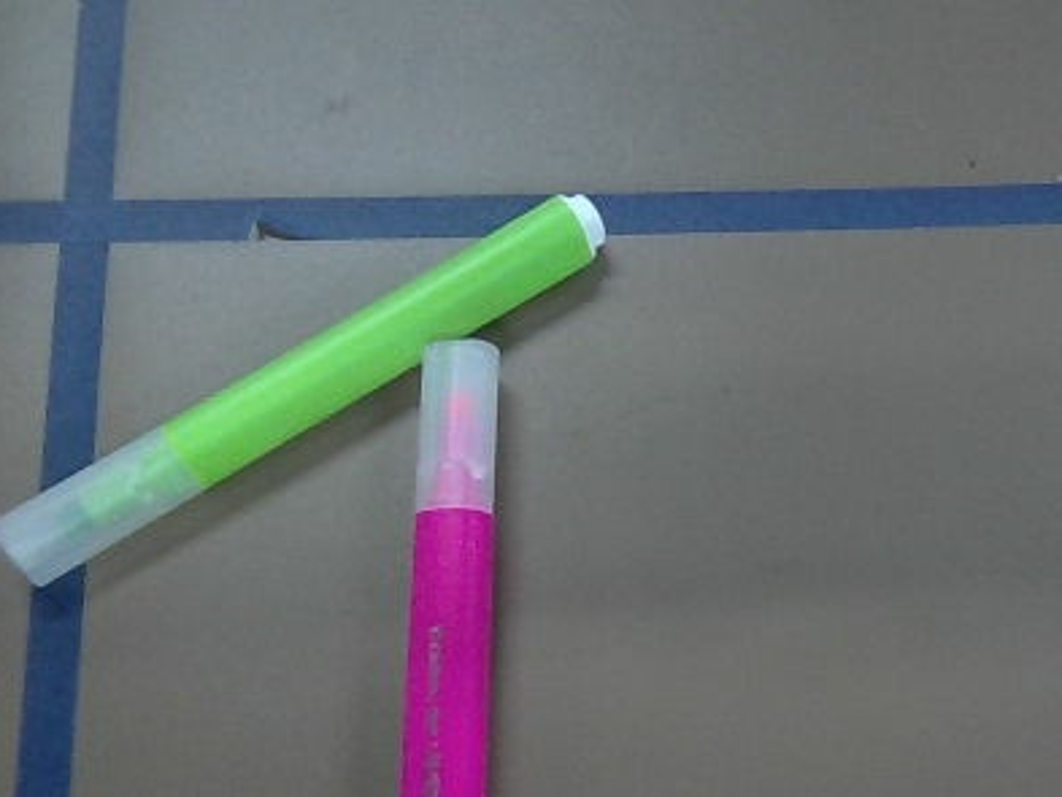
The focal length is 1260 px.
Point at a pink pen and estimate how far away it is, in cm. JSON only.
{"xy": [444, 760], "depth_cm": 22.7}
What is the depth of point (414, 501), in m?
0.255
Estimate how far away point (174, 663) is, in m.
0.242
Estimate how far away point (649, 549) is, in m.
0.255
